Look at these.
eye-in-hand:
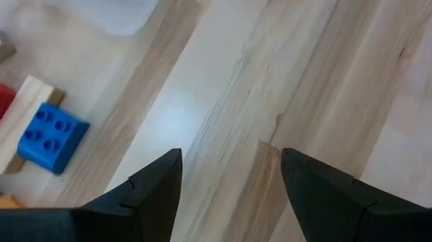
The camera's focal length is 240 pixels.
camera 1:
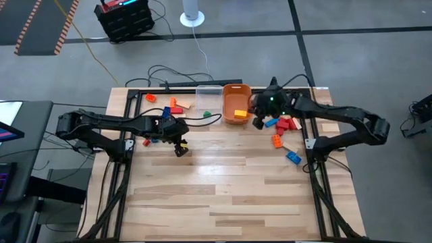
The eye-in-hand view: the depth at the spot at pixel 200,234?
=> around 18.9 centimeters
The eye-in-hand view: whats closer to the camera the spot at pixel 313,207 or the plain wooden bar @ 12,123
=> the spot at pixel 313,207
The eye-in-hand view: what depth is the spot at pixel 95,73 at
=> around 20.0 centimeters
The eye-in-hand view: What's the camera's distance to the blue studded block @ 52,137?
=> around 17.5 centimeters
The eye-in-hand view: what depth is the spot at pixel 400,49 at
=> around 20.9 centimeters
